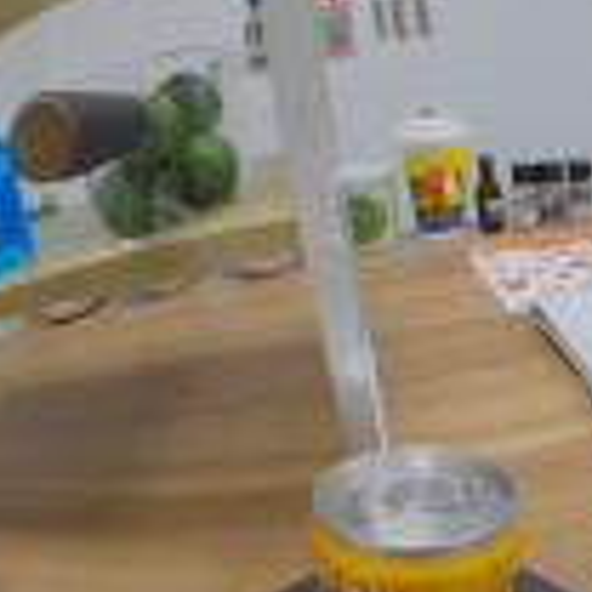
depth from camera for the spot at column 549, row 2
1) 332.7 centimetres
2) 157.0 centimetres
Answer:
2)
how far away is the spot at column 196, row 281 from the camera in this shot
1) 35.6 centimetres
2) 11.1 centimetres
3) 19.8 centimetres
4) 63.8 centimetres
Answer:
4)
Which is the closer of the two, the spot at column 509, row 8 or the spot at column 549, row 304?
1) the spot at column 509, row 8
2) the spot at column 549, row 304
Answer:
2)
What is the direct line distance between the spot at column 207, row 88 and the spot at column 196, row 281?
1) 166.9 centimetres
2) 91.6 centimetres
3) 27.6 centimetres
4) 50.3 centimetres
Answer:
4)
Which is the more distant of the spot at column 481, row 59 and the spot at column 207, row 88?
1) the spot at column 481, row 59
2) the spot at column 207, row 88
Answer:
1)
